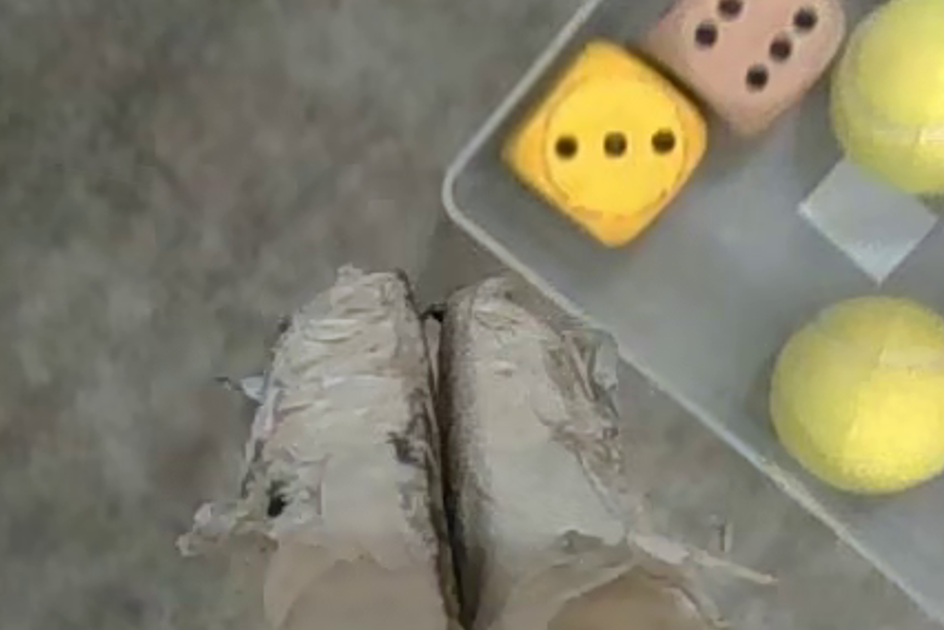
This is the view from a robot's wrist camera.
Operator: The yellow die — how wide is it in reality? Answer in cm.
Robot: 5.1 cm.
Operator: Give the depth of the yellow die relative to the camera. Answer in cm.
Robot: 44.5 cm.
